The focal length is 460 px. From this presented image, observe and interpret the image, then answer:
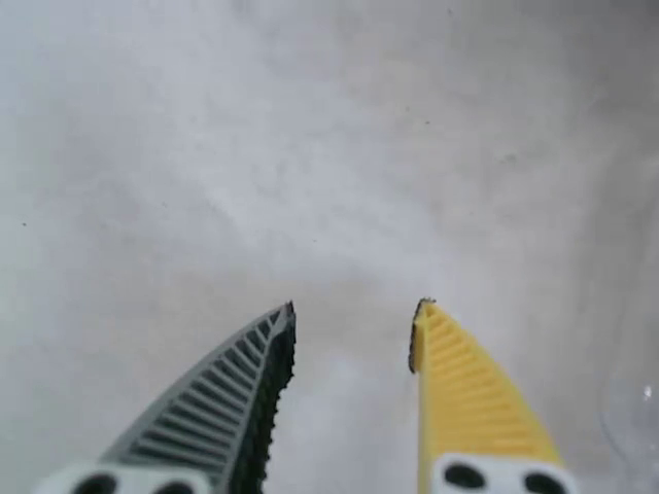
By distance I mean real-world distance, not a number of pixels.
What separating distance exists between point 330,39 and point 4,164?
0.130 meters

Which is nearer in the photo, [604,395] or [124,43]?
[604,395]

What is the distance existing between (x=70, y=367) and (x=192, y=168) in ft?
0.292

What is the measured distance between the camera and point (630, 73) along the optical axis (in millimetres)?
133

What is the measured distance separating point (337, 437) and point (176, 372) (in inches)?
2.42

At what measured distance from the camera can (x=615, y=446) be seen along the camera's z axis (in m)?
0.139

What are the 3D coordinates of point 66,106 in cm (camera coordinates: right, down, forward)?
(-9.6, -5.1, 16.9)

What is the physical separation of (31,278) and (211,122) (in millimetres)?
92

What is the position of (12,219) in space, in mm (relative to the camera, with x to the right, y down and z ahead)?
(-120, -11, 176)

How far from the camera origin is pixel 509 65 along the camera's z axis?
139 millimetres

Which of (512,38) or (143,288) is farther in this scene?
(143,288)

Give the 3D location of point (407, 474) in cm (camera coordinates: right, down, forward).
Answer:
(2.5, 7.4, 15.3)

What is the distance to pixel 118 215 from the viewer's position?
16.7 cm

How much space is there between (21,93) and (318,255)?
0.420 ft

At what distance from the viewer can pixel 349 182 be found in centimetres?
15.0

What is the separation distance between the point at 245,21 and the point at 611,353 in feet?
0.510

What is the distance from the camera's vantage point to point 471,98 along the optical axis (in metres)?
0.142

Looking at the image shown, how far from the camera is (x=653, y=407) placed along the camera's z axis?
5.37 inches

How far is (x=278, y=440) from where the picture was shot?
16.1 cm

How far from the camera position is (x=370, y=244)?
0.493 feet
